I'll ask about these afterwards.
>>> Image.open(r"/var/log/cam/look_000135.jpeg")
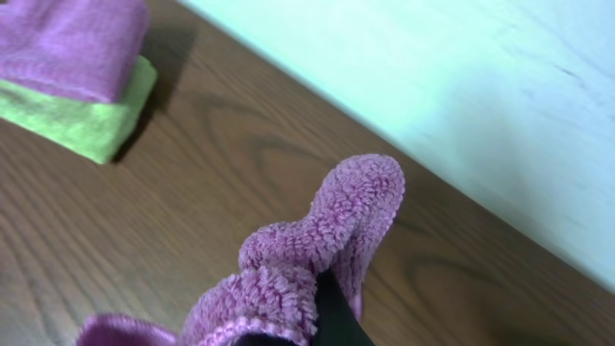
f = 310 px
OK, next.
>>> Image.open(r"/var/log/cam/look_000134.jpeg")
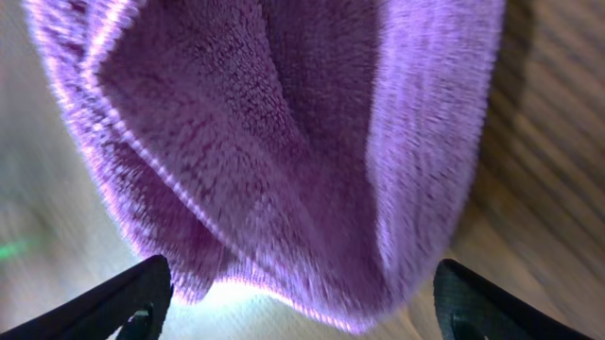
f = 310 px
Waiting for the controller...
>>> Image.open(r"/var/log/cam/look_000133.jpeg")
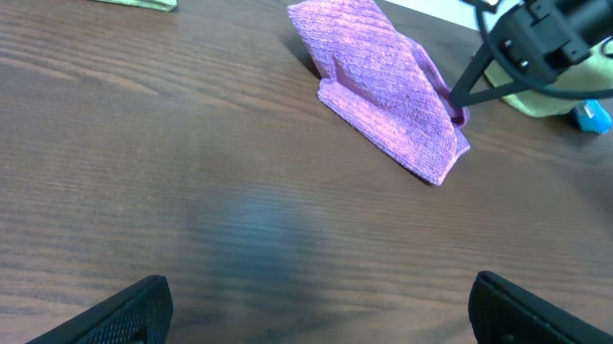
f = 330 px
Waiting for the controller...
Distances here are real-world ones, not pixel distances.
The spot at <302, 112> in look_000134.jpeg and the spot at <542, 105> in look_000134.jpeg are 8.7 cm apart.
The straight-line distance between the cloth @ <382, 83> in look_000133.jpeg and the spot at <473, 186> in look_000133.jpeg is 15.0 cm.
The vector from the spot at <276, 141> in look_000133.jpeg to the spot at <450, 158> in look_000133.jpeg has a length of 17.0 cm.
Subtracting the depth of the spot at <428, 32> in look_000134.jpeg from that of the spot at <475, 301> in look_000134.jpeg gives -3.0 cm.
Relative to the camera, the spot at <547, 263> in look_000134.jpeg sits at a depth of 11.3 cm.
